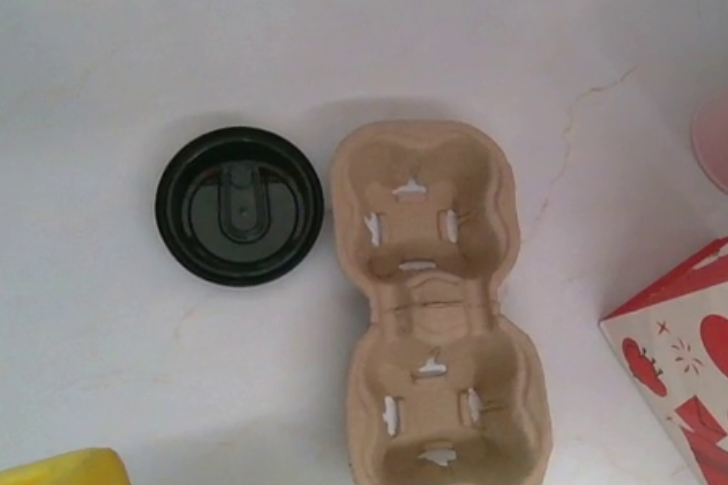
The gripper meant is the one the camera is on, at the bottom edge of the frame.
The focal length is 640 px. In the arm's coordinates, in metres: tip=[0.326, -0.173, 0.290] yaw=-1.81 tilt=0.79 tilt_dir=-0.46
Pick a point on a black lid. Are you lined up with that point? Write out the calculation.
Black lid: pixel (240, 205)
Going straight down, the gripper lands at: (346, 458)
Offset right in the picture ~ -0.063 m
Offset up in the picture ~ 0.139 m
Picture right, in the arm's axes = (cos(yaw), sin(yaw)) = (cos(-1.81), sin(-1.81)) = (-0.237, -0.972)
Picture up, in the arm's axes = (-sin(yaw), cos(yaw)) = (0.972, -0.237)
Move = offset right * picture right + offset up * picture up = -0.063 * (-0.237, -0.972) + 0.139 * (0.972, -0.237) = (0.150, 0.028) m
Goal = tip + move = (0.326, -0.173) + (0.150, 0.028) = (0.476, -0.145) m
Length of the move = sqrt(0.150**2 + 0.028**2) = 0.153 m
Lined up (within 0.02 m)? 0.153 >= 0.02, so no
